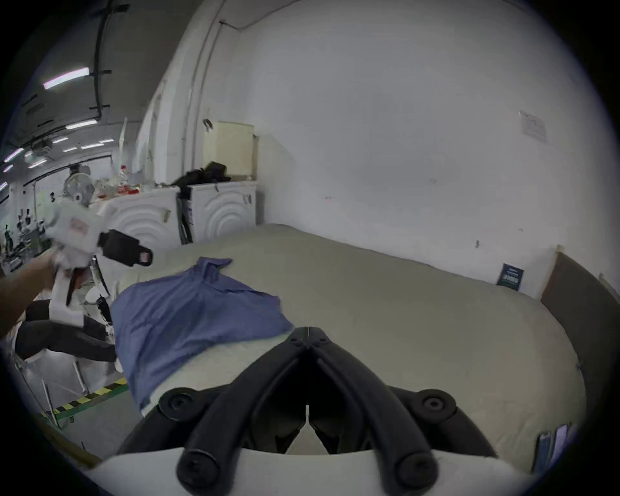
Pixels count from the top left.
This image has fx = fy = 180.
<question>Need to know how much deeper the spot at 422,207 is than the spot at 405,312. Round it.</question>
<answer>Just about 36 centimeters.</answer>
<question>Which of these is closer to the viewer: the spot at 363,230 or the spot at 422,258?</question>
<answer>Closer: the spot at 422,258</answer>
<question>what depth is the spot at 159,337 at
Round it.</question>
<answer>It's about 32 centimeters away.</answer>
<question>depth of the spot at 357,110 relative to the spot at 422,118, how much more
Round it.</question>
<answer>Around 19 centimeters deeper.</answer>
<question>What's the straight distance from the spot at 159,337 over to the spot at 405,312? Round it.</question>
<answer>My estimate is 70 centimeters.</answer>
